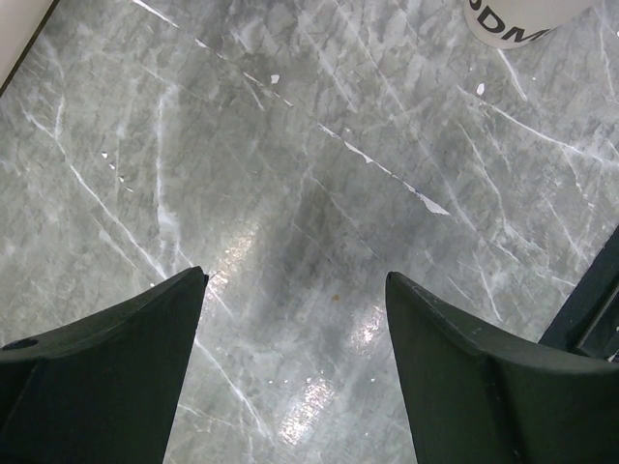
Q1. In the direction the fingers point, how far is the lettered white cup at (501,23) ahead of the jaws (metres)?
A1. 0.168 m ahead.

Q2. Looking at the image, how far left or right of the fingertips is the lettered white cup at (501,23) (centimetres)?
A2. About 12.3 cm to the right, I think.

